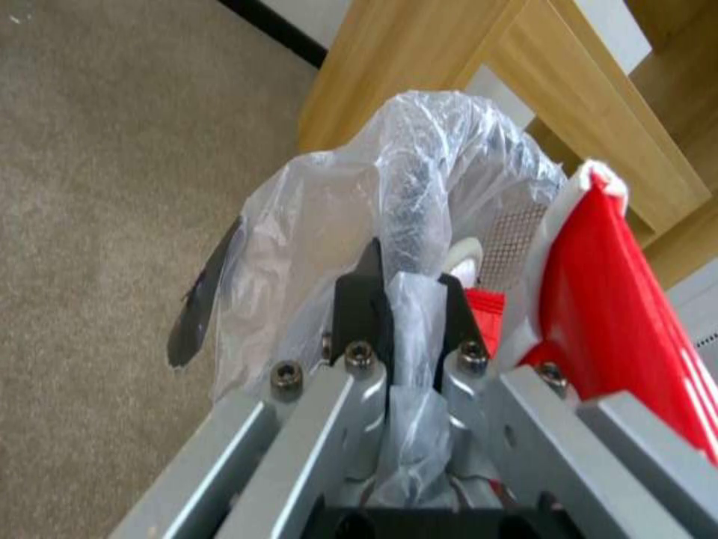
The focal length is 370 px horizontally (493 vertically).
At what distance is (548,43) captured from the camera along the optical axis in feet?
1.353

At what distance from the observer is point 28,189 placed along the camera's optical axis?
1.490 ft

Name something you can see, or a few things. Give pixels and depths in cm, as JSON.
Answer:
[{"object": "crinkled plastic bag", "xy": [390, 195], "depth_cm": 12.5}]

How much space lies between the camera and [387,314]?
11.1 cm

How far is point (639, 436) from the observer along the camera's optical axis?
7.3 cm

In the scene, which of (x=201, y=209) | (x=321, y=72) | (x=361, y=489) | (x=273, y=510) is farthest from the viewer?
(x=321, y=72)

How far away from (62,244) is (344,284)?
0.496 meters

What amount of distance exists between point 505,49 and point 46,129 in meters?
0.615

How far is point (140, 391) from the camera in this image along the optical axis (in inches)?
16.77

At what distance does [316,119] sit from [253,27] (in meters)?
0.350

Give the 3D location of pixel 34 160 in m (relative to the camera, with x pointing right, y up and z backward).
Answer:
(-0.434, 0.108, -0.473)

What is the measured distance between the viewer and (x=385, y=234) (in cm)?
12.4

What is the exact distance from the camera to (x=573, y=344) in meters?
0.128

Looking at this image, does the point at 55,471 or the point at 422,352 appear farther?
the point at 55,471

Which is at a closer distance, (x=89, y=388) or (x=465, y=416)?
(x=465, y=416)

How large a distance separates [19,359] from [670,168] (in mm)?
917

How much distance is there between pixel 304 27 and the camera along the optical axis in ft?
3.202

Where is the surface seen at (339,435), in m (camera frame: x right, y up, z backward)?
(-0.005, -0.028, -0.081)
